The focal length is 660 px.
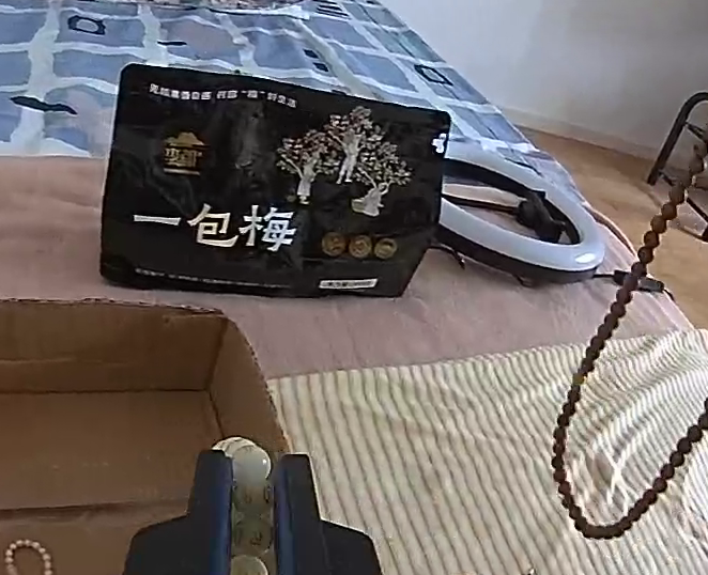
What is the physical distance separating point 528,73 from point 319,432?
1.831 metres

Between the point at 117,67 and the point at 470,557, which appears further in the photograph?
the point at 117,67

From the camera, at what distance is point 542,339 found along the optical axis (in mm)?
541

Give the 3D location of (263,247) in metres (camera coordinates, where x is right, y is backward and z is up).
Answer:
(-0.062, -0.449, 0.028)

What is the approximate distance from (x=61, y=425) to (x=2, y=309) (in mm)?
71

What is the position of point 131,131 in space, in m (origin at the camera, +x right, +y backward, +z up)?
(-0.138, -0.389, 0.099)

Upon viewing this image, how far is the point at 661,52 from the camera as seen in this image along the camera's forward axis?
2.009 metres

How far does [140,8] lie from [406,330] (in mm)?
809

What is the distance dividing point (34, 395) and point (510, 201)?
553 mm

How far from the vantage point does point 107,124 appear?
623 millimetres

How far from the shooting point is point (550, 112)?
6.779 ft

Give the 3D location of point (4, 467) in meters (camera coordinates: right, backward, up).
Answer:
(-0.172, -0.287, -0.091)

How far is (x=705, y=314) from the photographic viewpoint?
4.770ft

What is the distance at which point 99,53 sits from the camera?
2.541ft

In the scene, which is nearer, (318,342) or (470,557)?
(470,557)

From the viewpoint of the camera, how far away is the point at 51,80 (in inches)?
26.30

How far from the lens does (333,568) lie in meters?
0.088

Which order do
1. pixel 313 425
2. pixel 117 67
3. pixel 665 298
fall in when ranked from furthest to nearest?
pixel 117 67 → pixel 665 298 → pixel 313 425

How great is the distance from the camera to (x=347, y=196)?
1.519 ft

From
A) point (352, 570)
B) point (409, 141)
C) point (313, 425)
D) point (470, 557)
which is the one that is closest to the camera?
point (352, 570)

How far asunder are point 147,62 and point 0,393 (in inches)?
23.60

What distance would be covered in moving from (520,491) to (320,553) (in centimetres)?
33.8
